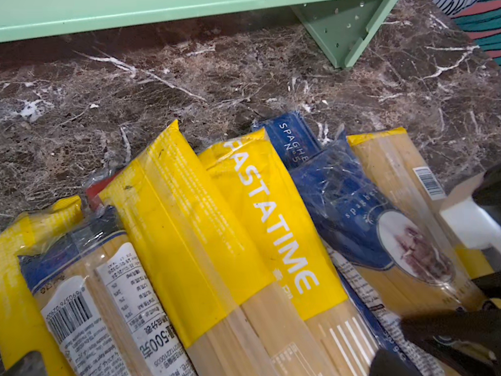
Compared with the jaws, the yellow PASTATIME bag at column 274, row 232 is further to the right in the image.
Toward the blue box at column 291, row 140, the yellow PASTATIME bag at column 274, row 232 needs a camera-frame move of 3.7 cm right, 7.6 cm up and 8.9 cm forward.
